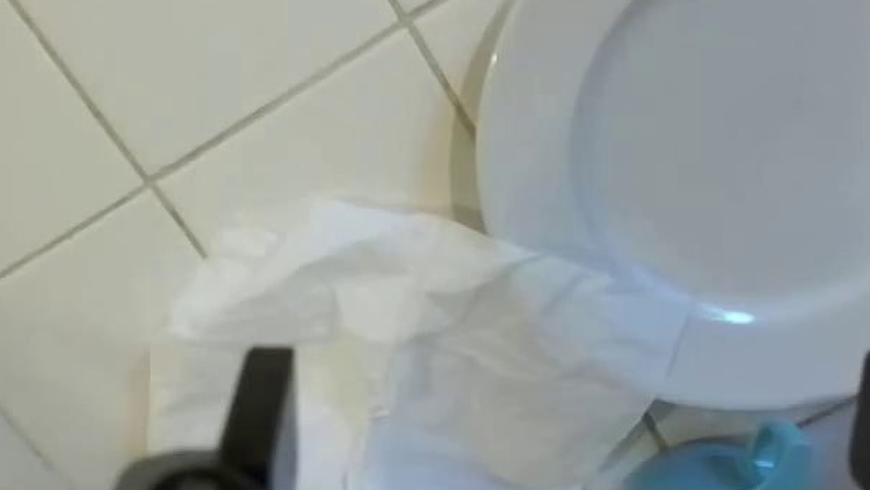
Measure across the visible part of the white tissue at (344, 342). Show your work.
True span: about 18.1 cm
Edges: (199, 272), (600, 466)
Span in the image = sqrt((600 - 199)^2 + (466 - 272)^2) = 445 px
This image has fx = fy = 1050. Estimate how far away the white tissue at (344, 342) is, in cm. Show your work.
Distance = focal length * true span / span in the image = 1050 * 18.1 / 445 = 42.7 cm
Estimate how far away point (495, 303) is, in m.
0.401
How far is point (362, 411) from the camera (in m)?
0.426
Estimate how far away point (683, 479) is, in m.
0.402
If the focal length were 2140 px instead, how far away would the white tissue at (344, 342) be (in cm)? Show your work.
Distance = focal length * true span / span in the image = 2140 * 18.1 / 445 = 87.0 cm
